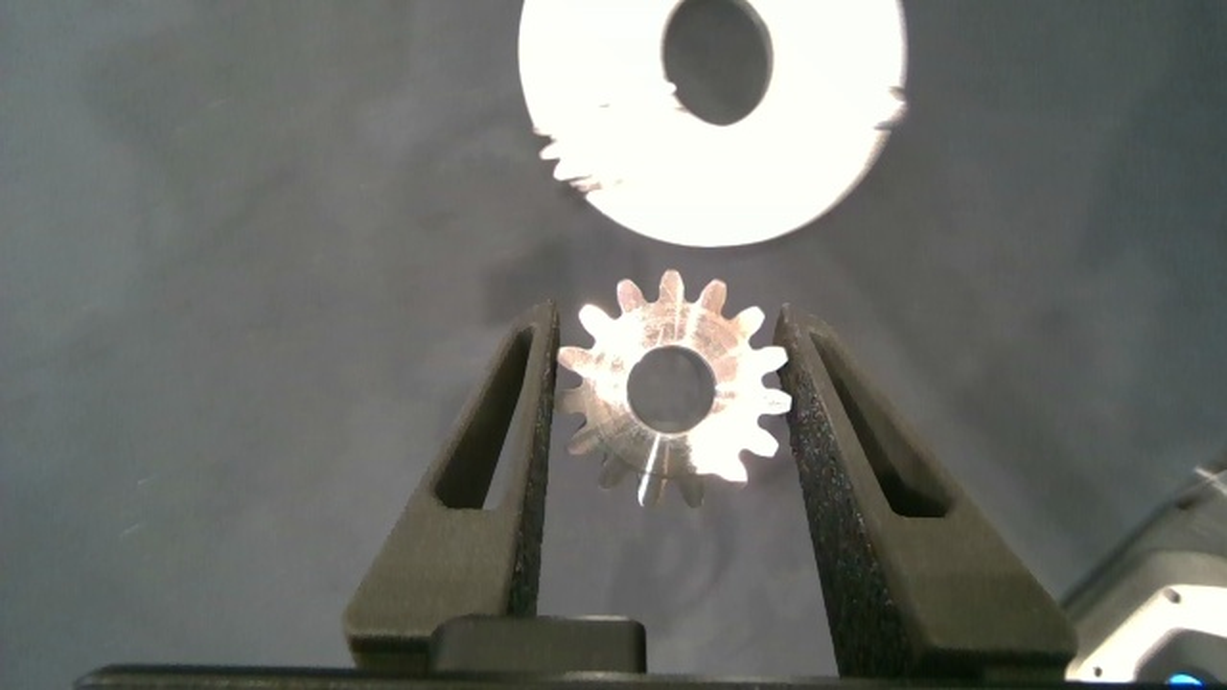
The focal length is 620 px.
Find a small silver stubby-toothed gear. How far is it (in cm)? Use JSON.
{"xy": [654, 453], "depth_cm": 10.6}
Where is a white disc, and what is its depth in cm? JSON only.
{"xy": [710, 184], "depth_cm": 23.4}
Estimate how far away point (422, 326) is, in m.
0.236
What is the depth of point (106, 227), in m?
0.218
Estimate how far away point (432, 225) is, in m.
0.231
